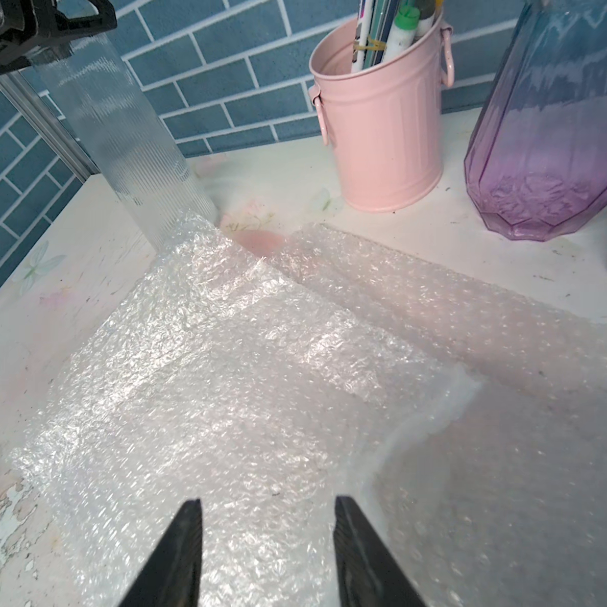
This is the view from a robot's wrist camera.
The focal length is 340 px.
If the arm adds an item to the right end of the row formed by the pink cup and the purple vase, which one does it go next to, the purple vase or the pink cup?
the purple vase
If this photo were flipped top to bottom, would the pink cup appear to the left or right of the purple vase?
left
